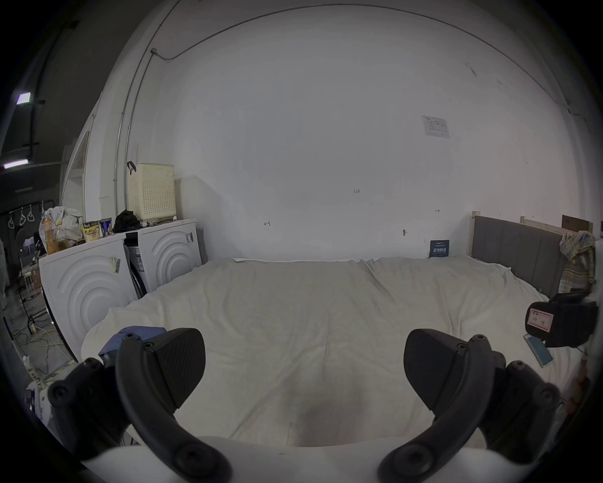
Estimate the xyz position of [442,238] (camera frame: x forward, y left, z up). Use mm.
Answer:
(1057, -1041, 24)

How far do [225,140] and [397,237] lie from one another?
1.521 metres

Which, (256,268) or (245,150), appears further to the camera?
(245,150)

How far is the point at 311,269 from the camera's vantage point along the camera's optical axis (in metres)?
0.995

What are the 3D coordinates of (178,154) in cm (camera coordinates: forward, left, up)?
(133.2, 119.6, 84.4)

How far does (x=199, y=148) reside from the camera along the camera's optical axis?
127.8cm

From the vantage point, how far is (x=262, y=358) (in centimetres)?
39.7

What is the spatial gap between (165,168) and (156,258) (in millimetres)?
781

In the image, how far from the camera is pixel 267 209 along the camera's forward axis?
1274mm

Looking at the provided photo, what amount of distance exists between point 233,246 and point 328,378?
1.259m

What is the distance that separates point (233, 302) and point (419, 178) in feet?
4.374

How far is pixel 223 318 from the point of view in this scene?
1.833 ft

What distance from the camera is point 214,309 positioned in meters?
0.607

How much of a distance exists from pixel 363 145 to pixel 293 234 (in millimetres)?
795

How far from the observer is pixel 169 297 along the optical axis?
2.198 feet

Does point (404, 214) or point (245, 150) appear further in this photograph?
point (245, 150)

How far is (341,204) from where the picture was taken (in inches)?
45.86

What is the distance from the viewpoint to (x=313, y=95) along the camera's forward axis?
1.025m

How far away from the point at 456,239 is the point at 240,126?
74.57 inches

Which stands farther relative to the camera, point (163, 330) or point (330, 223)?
point (330, 223)

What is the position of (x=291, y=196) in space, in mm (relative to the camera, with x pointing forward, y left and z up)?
(1219, 70, 318)

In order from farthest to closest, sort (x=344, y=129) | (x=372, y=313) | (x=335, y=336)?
1. (x=344, y=129)
2. (x=372, y=313)
3. (x=335, y=336)

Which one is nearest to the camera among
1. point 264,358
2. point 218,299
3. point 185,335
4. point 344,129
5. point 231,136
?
point 185,335
